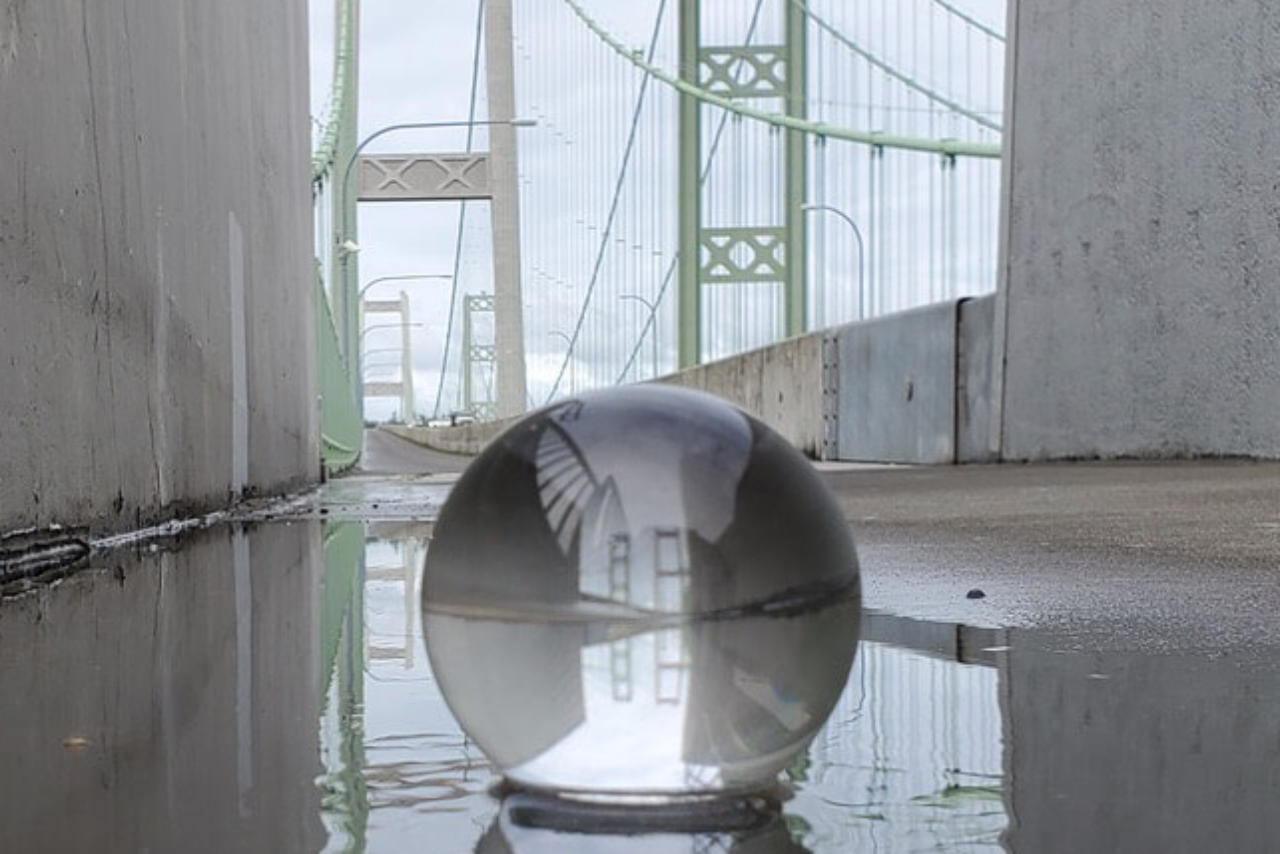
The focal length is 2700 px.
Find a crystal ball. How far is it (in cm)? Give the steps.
Position in the image: (639, 597)
Endpoints: (423, 589), (860, 605)
Size in the image = √((860 − 423)² + (605 − 589)²) = 437 px
True size ≈ 8.0 cm
Depth = focal length × true size ÷ size in the image = 2700 × 8.0 ÷ 437 = 49.4 cm
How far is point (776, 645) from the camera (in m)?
0.49
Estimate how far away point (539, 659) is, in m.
0.49
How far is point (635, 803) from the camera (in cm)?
49.9
